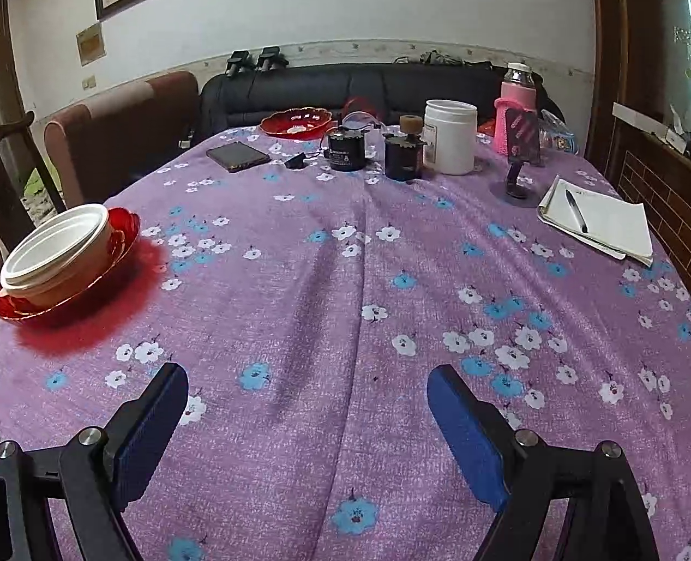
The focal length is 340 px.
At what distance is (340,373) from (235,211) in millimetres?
272

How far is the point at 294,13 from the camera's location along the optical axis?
1.340 meters

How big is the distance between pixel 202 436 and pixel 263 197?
0.332 meters

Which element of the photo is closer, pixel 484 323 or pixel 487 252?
pixel 484 323

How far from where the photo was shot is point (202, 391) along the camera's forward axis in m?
0.206

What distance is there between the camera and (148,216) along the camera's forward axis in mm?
404

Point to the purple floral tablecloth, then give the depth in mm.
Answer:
(312, 279), 300 mm

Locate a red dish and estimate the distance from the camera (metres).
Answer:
(295,121), 0.722 metres

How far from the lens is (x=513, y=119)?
0.386 meters

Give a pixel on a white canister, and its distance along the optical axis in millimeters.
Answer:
[450, 136], 452 millimeters

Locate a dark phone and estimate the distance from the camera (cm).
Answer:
(238, 157), 56.3 cm

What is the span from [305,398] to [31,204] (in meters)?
2.626

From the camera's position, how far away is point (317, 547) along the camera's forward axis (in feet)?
0.434

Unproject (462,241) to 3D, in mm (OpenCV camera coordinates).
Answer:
(127, -42, 347)

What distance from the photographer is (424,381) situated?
8.56 inches

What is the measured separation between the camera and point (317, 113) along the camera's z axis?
0.710 m

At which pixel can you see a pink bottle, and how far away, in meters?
[518,93], 0.475 meters

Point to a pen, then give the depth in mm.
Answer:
(576,211), 377 mm

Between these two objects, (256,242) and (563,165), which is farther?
(563,165)

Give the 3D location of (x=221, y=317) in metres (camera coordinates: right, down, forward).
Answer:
(-0.102, 0.031, 0.264)

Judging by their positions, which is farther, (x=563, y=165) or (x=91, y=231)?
(x=563, y=165)

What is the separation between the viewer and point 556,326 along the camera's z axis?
24.8 centimetres

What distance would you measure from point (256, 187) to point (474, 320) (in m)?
0.353
